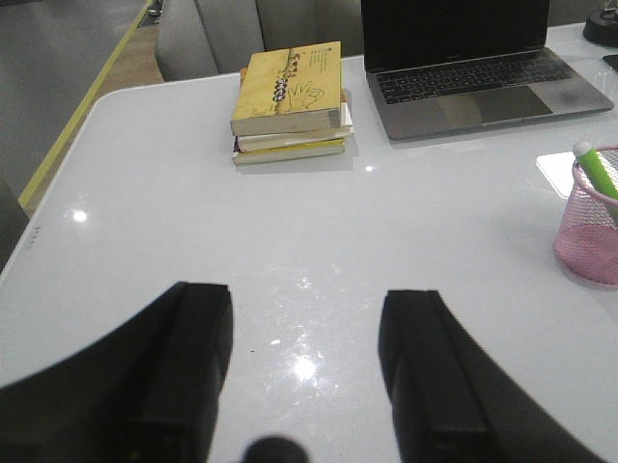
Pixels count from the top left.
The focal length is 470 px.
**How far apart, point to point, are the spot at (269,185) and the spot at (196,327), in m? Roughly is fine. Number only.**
0.51

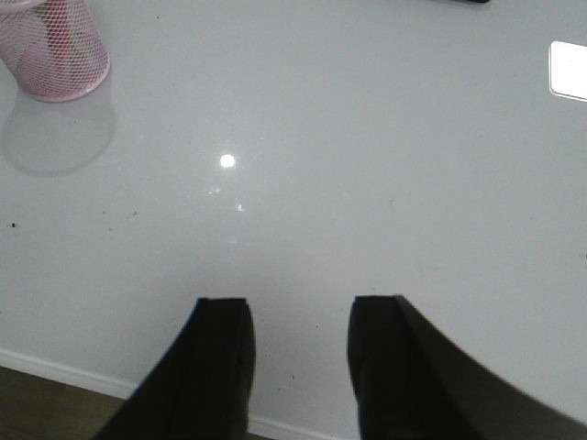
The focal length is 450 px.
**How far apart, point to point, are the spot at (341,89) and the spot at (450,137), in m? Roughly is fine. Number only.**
0.11

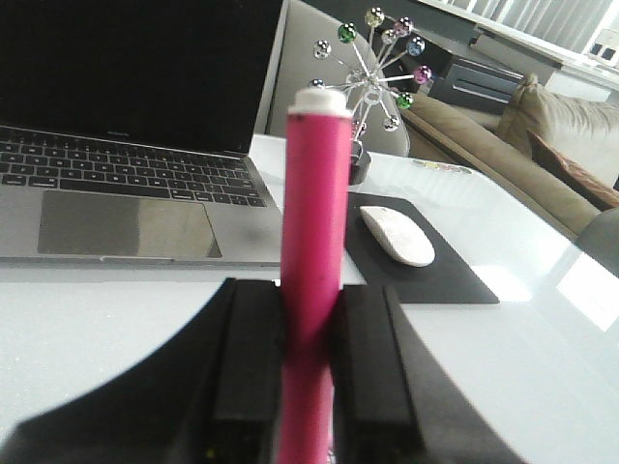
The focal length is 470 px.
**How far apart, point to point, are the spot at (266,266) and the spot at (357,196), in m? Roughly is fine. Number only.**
0.23

